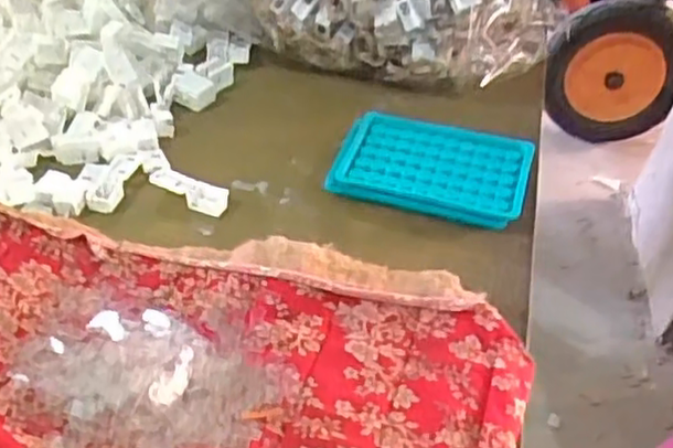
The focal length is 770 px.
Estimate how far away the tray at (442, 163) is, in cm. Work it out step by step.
Edge pixels: (339, 150), (527, 189)
True size ≈ 14.2 cm
Size in the image = √((527 - 339)² + (189 - 150)²) = 192 px
Distance from the camera = focal length × true size / size in the image = 770 × 14.2 / 192 = 56.9 cm
